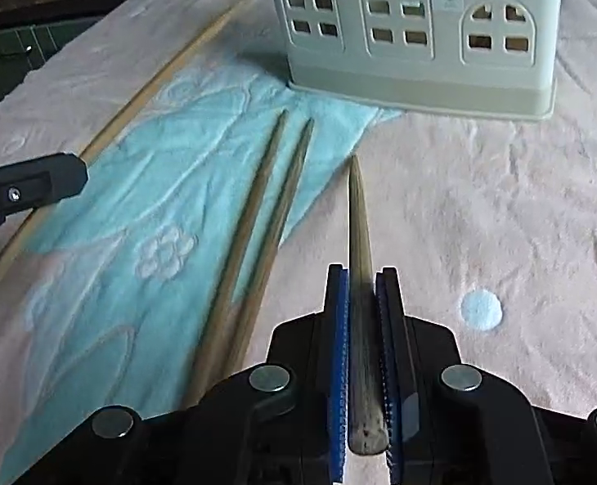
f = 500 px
1. Which object lies further away from the lens, pixel (92, 119) or pixel (589, 79)? Answer in a sentence.
Between pixel (92, 119) and pixel (589, 79), the one lying at greater depth is pixel (92, 119).
2. Taking pixel (144, 442) as the reference, how far behind it is pixel (125, 262) in depth? Use m. Answer in a sentence.
Relative to the camera, pixel (125, 262) is deeper than pixel (144, 442) by 0.21 meters.
3. What's the depth of pixel (373, 133) in this frame? Use m. Answer in a sentence.
From the lens, pixel (373, 133) is about 0.31 meters away.
4. Is it pixel (563, 420) or pixel (195, 176) that's farther from the camera? Answer in a sentence.
Between pixel (563, 420) and pixel (195, 176), the object deeper in the scene is pixel (195, 176).
5. How far do you reckon pixel (373, 133) is from pixel (125, 262)? Use m. Answer in a sentence.
Between pixel (373, 133) and pixel (125, 262), the distance is 0.17 meters.
6. Estimate the true distance between pixel (195, 176) and pixel (144, 442). Use m. Answer in a sentence.
A straight line from pixel (195, 176) to pixel (144, 442) would be 0.26 meters long.
